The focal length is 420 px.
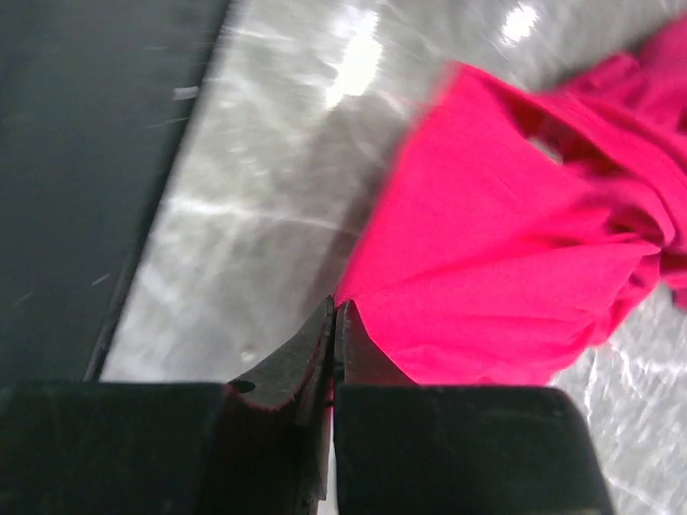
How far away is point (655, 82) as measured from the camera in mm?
228

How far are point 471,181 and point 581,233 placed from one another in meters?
0.071

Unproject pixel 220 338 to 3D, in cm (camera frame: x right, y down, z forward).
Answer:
(-7.7, 4.9, 24.8)

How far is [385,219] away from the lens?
23.9 cm

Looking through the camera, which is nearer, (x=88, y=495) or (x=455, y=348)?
(x=88, y=495)

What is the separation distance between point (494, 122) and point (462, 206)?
5.0cm

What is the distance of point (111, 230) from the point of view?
0.214 metres

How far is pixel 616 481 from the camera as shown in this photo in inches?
15.67

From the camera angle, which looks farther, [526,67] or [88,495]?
[526,67]

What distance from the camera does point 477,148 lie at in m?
0.235

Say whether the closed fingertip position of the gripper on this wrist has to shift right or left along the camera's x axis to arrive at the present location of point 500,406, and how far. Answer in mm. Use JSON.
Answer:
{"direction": "right", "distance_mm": 17}

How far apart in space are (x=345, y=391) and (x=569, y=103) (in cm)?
24.6

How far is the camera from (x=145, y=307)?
0.231m

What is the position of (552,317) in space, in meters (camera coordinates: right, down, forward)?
(0.118, 0.036, 0.248)

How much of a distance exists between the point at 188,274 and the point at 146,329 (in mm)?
40

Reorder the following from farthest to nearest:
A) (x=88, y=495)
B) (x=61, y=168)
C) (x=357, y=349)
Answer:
(x=61, y=168) → (x=357, y=349) → (x=88, y=495)

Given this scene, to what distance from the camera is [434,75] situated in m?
0.237

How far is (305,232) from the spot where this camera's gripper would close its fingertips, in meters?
0.101

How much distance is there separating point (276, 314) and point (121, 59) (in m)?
0.153

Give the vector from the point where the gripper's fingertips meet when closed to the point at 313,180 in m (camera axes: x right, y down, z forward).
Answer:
(-0.016, -0.060, 0.087)

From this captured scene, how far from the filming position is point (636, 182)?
0.220 m

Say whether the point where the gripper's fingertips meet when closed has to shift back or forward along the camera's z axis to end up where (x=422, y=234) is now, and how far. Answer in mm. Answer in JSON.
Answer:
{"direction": "forward", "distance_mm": 88}

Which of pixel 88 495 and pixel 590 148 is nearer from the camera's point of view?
pixel 88 495

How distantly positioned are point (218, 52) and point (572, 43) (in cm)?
20.8

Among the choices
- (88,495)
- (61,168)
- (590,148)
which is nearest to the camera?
(88,495)

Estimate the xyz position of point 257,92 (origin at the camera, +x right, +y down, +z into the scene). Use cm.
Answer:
(-4.9, -8.3, 21.5)

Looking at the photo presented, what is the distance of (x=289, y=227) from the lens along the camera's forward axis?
24.0 centimetres
